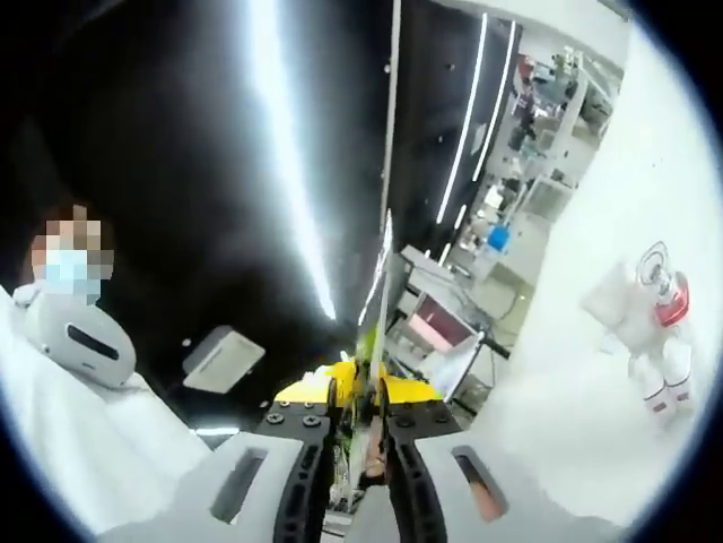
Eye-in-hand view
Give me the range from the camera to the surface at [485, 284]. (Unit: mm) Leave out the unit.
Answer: 3330
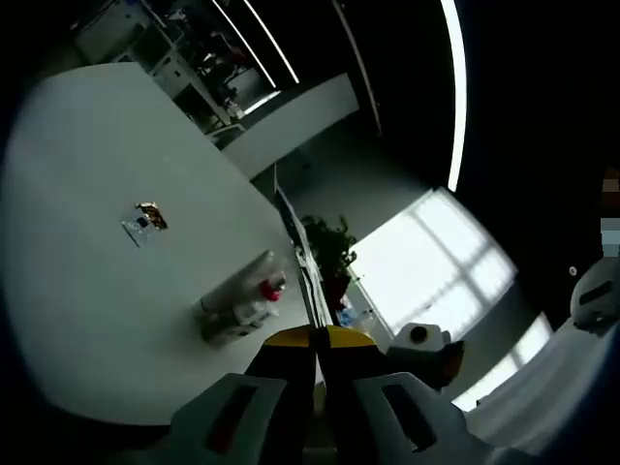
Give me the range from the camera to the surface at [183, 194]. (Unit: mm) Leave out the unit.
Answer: 461
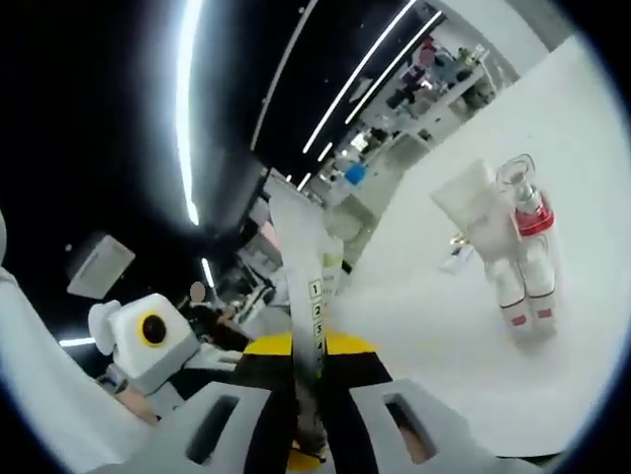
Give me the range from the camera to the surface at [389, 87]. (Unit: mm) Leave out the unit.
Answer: 3812
